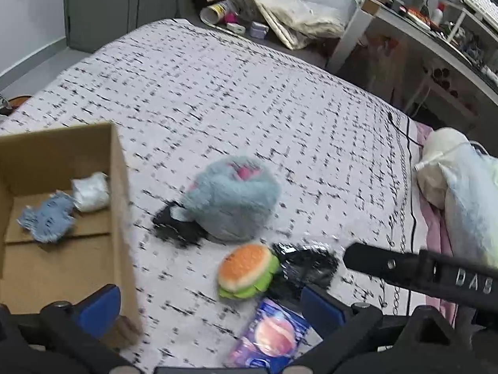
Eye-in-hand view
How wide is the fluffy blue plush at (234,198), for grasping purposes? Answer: 8.6 cm
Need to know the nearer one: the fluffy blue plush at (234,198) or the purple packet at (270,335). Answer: the purple packet
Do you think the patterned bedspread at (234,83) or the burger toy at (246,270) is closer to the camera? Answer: the burger toy
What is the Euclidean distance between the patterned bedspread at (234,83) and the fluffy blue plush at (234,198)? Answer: 31.5 cm
